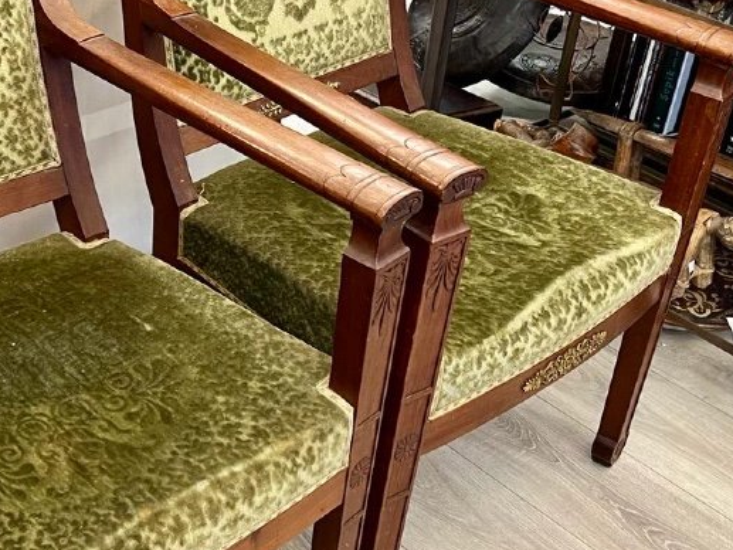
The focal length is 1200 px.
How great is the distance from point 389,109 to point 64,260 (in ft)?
1.90

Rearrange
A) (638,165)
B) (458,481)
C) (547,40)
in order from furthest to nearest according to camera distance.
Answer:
(547,40)
(638,165)
(458,481)

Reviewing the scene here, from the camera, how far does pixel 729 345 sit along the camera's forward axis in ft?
6.34

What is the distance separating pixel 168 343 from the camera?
46.9 inches

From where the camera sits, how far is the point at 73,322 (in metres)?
1.21

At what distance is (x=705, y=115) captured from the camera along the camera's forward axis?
152 centimetres

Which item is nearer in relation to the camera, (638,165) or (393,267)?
(393,267)

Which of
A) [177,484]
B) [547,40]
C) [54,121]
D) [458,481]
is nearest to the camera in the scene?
[177,484]

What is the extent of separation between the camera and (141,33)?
1.40 m

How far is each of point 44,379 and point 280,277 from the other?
35 centimetres

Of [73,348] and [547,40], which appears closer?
[73,348]

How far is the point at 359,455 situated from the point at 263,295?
25 centimetres

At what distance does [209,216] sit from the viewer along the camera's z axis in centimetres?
146

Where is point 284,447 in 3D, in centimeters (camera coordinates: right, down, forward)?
(-8, 16, 112)

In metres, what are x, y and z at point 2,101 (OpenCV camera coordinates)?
(-0.39, -0.19, 1.25)

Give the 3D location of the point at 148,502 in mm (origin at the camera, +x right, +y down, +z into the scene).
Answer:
(-187, 195, 1020)

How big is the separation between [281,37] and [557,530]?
0.79 metres

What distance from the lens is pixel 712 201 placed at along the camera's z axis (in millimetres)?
2295

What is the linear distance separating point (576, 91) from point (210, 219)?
1258 mm

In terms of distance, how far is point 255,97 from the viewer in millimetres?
1566

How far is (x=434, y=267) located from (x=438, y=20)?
0.95m

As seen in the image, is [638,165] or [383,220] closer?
[383,220]

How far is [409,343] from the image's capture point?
1.21 metres
